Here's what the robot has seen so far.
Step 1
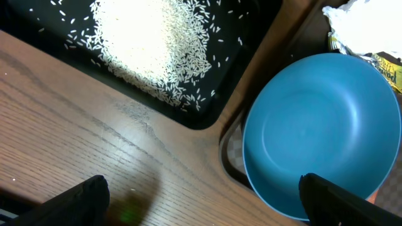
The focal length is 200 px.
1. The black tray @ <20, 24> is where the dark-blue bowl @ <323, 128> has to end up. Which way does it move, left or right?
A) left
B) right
A) left
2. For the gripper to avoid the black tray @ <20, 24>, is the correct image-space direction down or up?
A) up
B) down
B) down
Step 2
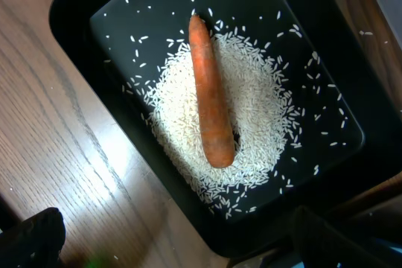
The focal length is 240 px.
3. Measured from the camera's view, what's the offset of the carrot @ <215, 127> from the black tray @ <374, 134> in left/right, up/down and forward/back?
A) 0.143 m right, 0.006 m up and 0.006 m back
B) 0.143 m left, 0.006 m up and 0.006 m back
B) 0.143 m left, 0.006 m up and 0.006 m back
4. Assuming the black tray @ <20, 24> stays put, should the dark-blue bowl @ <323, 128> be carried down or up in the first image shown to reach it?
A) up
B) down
A) up
